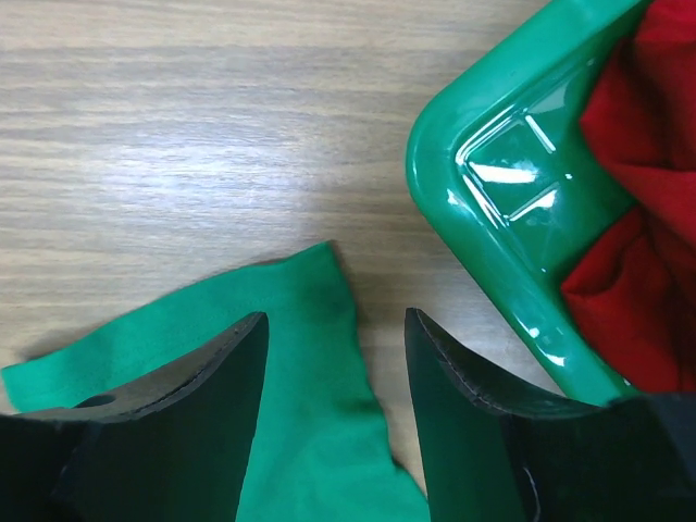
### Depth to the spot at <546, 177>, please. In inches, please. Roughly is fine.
around 6 in

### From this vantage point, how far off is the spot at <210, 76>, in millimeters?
around 167 mm

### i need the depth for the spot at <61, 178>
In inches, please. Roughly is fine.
around 7 in

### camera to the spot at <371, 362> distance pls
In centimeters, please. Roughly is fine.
around 19 cm

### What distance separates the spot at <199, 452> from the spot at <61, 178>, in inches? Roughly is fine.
around 6 in

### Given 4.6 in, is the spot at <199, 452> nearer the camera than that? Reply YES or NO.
YES

